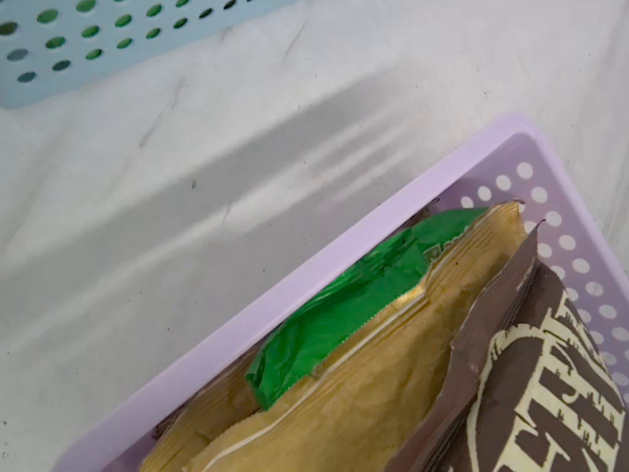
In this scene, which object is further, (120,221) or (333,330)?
(120,221)

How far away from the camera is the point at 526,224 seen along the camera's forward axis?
0.807 ft

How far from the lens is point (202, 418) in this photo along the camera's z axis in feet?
0.58

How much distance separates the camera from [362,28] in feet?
0.99

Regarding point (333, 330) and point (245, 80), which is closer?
point (333, 330)

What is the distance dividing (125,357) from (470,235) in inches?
6.98

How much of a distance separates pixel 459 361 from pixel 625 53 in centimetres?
39.7

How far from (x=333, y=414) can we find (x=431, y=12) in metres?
0.29

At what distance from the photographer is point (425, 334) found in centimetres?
17.7

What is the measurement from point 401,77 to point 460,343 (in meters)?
0.19

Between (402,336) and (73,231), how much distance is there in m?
0.16

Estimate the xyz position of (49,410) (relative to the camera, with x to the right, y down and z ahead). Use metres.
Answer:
(-0.114, 0.072, 0.185)

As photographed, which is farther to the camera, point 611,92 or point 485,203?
point 611,92

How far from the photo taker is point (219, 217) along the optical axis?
0.24 m

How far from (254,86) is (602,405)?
0.750 ft

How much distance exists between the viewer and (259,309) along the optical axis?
152mm

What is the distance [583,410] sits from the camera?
159 mm

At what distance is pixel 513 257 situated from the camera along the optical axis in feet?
0.70

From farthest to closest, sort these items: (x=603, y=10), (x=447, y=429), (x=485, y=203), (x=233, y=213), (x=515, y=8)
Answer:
(x=603, y=10) > (x=515, y=8) > (x=485, y=203) > (x=233, y=213) > (x=447, y=429)

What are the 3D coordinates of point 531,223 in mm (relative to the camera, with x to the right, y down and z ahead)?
(123, -6, 244)

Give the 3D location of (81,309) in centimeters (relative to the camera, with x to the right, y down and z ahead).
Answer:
(-10.6, 3.3, 20.0)

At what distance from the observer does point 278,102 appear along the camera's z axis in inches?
10.47

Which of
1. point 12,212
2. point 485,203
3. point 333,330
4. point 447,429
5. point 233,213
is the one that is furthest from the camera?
point 485,203
